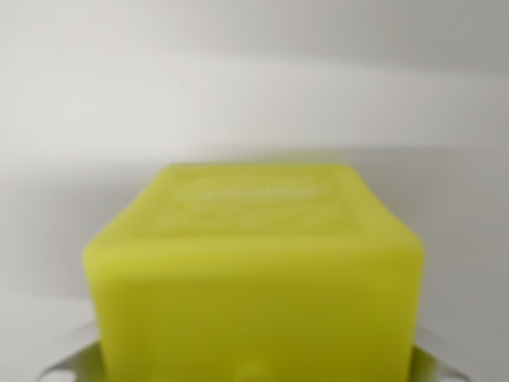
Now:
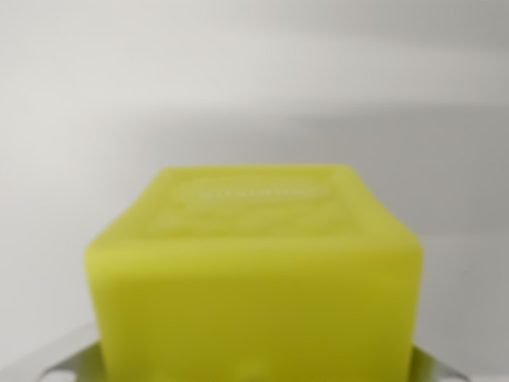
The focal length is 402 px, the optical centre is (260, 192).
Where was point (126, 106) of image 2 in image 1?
[51, 123]
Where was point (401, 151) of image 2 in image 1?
[475, 191]
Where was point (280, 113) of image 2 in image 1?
[290, 134]
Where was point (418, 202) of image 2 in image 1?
[497, 265]
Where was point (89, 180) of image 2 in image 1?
[3, 233]
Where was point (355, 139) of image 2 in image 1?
[405, 173]
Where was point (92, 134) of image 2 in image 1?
[3, 166]
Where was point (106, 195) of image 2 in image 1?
[30, 255]
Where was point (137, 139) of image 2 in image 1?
[72, 174]
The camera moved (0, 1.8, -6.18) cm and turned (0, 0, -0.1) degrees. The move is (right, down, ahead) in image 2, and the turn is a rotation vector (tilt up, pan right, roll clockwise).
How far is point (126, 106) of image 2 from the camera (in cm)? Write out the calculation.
Match in image 1: (51, 123)
Lens distortion: small
Without the rotation = (51, 123) rotated by (0, 0, 0.1) degrees = (51, 123)
Parallax in x = 51 - 126 = -75 px
Pixels from centre = 51 - 260 = -209 px
Depth = (focal length * move right - pixels from centre * move ahead) / parallax = (402 * 0 - (-209) * (-6.18)) / (-75) = (0 - 1291.62) / (-75) = -1291.62 / (-75) = 17.2 cm
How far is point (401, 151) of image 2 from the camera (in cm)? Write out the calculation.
Match in image 1: (475, 191)
Lens distortion: small
Without the rotation = (475, 191) rotated by (0, 0, 0.1) degrees = (475, 191)
Parallax in x = 475 - 401 = 74 px
Pixels from centre = 475 - 260 = 215 px
Depth = (focal length * move right - pixels from centre * move ahead) / parallax = (402 * 0 - 215 * (-6.18)) / 74 = (0 - (-1328.7)) / 74 = 1328.7 / 74 = 18.0 cm
